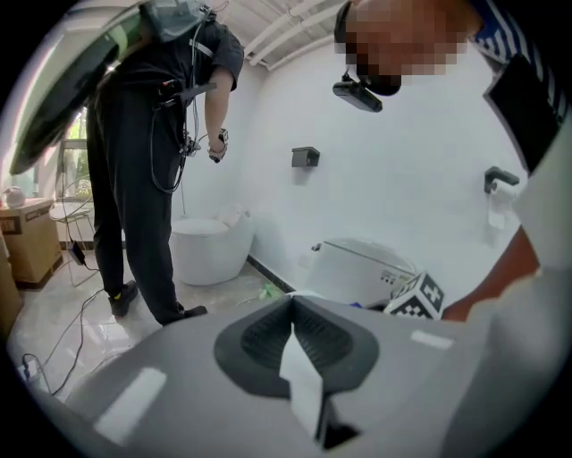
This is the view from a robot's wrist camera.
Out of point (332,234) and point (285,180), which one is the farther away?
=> Point (285,180)
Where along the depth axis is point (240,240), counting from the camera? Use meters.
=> About 0.977m
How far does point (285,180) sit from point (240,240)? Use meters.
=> About 0.590m
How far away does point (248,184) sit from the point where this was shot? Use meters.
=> About 1.410m
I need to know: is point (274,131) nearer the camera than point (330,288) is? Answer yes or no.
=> No
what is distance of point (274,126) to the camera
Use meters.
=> About 1.132m
